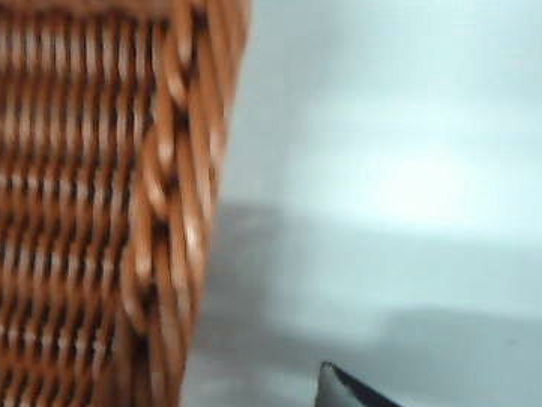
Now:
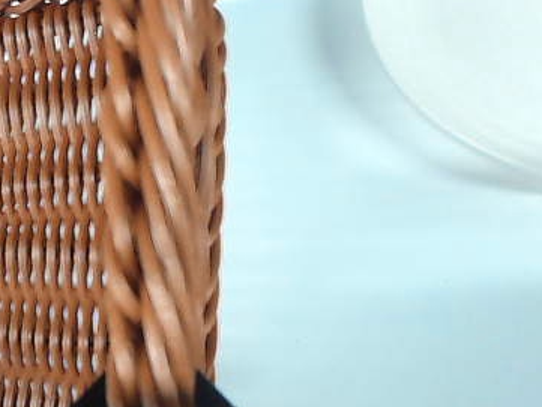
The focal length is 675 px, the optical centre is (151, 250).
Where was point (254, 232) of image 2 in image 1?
[433, 122]
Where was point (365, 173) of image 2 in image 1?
out of view
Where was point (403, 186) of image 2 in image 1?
out of view
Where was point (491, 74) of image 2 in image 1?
out of view
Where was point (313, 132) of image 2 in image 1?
out of view
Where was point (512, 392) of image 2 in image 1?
out of view
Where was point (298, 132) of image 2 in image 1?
out of view
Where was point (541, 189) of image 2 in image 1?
out of view
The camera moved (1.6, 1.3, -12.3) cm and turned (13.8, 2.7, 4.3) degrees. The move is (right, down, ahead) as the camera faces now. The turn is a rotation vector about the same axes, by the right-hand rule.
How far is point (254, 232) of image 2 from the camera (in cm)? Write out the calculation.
Match in image 1: (433, 122)
Lens distortion: small
Corrected for the turn = (433, 122) rotated by (-13.8, -2.7, -4.3) degrees = (387, 268)
Disparity in x = 387 - 254 = 133 px
Pixels from centre = 387 - 151 = 236 px
Depth = (focal length * move right - pixels from centre * move ahead) / disparity = (675 * 1.6 - 236 * (-12.3)) / 133 = (1080 - (-2902.8)) / 133 = 3982.8 / 133 = 29.9 cm
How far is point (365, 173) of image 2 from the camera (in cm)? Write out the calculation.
Match in image 1: out of view, so can't triangulate
Depth by eye ≈ 29.0 cm
